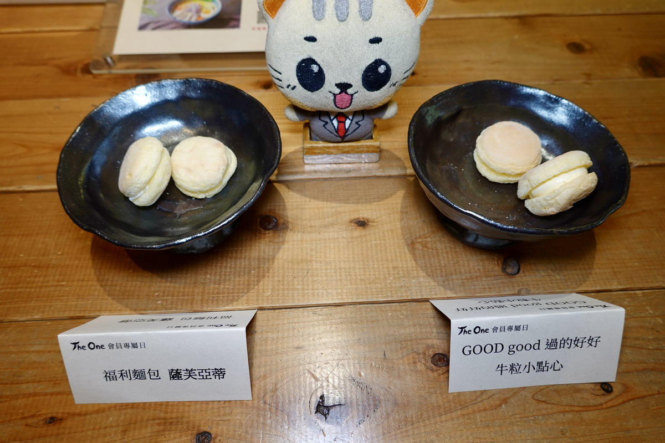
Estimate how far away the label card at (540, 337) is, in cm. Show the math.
Edge pixels: (450, 345), (622, 337)
Actual size ≈ 10.8 cm
Apparent size = sqrt((622 - 450)^2 + (345 - 337)^2) = 172 px
Focal length ≈ 440 px
Distance from the camera = focal length * actual size / apparent size = 440 * 10.8 / 172 = 27.6 cm
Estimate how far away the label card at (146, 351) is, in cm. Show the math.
Edge pixels: (63, 363), (248, 355)
Actual size ≈ 11.2 cm
Apparent size = sqrt((248 - 63)^2 + (363 - 355)^2) = 185 px
Distance from the camera = focal length * actual size / apparent size = 440 * 11.2 / 185 = 26.6 cm
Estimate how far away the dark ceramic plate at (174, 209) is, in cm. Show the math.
Edge pixels: (58, 163), (279, 162)
Actual size ≈ 16.0 cm
Apparent size = sqrt((279 - 58)^2 + (163 - 162)^2) = 221 px
Distance from the camera = focal length * actual size / apparent size = 440 * 16.0 / 221 = 31.9 cm
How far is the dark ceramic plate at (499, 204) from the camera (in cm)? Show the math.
Edge pixels: (411, 164), (629, 164)
Actual size ≈ 15.9 cm
Apparent size = 629 - 411 = 218 px
Distance from the camera = focal length * actual size / apparent size = 440 * 15.9 / 218 = 32.1 cm
